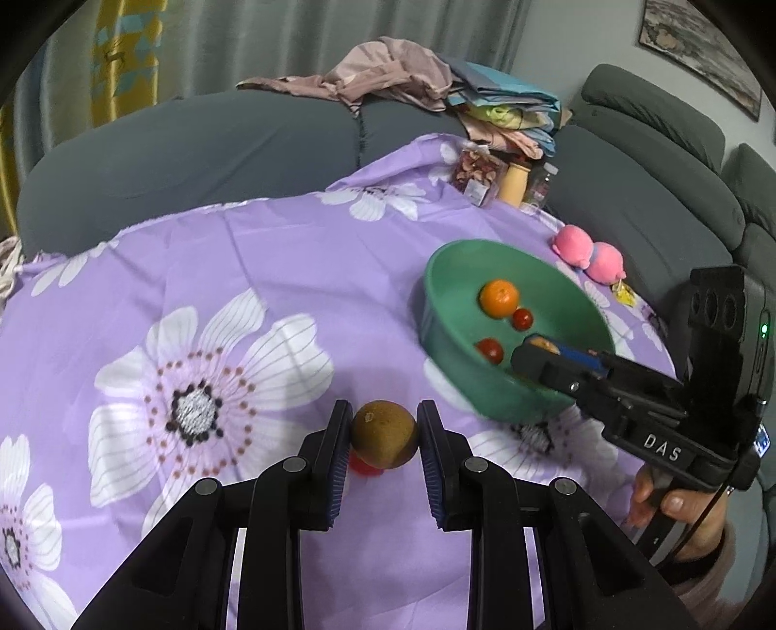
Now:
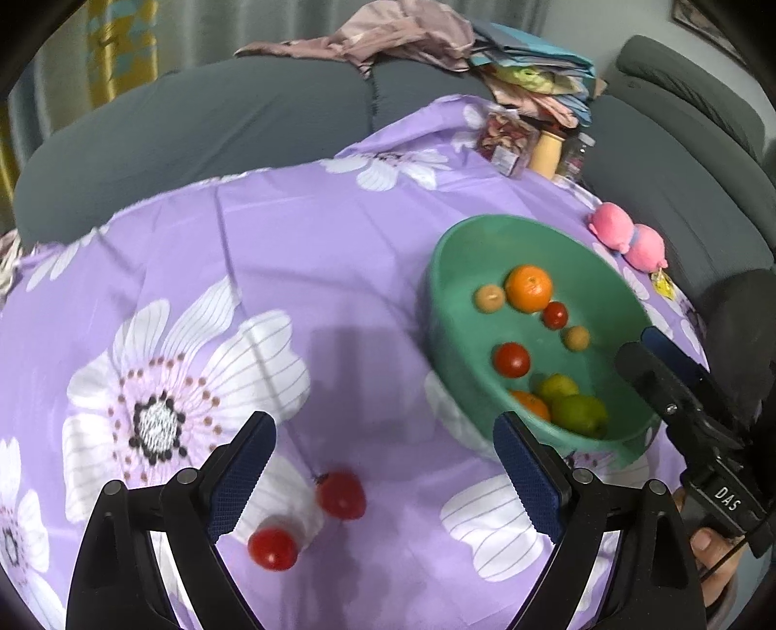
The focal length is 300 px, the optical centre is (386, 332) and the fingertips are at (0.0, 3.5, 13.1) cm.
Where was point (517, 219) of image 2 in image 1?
[489, 242]
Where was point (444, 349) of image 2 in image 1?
[439, 342]
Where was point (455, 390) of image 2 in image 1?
[450, 373]
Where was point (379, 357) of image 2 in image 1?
[386, 350]
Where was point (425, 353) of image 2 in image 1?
[422, 346]
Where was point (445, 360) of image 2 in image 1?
[441, 350]
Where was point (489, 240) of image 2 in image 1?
[467, 259]
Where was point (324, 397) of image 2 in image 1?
[344, 380]
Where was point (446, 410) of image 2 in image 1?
[442, 388]
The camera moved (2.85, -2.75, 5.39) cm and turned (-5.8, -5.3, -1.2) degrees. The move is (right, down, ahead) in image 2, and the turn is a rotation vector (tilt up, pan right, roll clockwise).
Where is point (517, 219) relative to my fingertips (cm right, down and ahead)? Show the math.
Match in image 1: (489, 242)
Lens distortion: too large to triangulate
Estimated depth: about 23.6 cm
Right of the camera: about 11.7 cm
Down from the camera: about -10.1 cm
Offset = (right, down, depth) - fingertips = (11.7, -10.1, 23.6) - (0.0, 3.5, 13.1) = (11.7, -13.6, 10.5) cm
Would closing now pinch that exact spot? no
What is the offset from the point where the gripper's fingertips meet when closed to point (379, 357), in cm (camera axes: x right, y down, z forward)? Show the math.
Match in image 1: (386, 350)
Lens distortion: small
Corrected for the turn = (386, 350) rotated by (5.8, 5.3, 1.2) degrees = (414, 320)
Disparity in y = 320 - 357 = -37 px
Pixels from centre = 320 - 332 = -12 px
Depth = (focal length * move down - pixels from centre * move ahead) / disparity = (300 * (-2.75) - (-12) * 5.39) / (-37) = (-825 - (-64.68)) / (-37) = -760.32 / (-37) = 20.5 cm
Right of the camera = (x - centre x) * depth / focal length = (379 - 386) * 20.5 / 300 = -0.5 cm
Down from the camera = (y - centre y) * depth / focal length = (357 - 332) * 20.5 / 300 = 1.7 cm
Offset = (right, down, depth) - fingertips = (-0.5, 1.7, 20.5) - (0.0, 3.5, 13.1) = (-0.5, -1.8, 7.4) cm
Would closing now pinch that exact spot? no
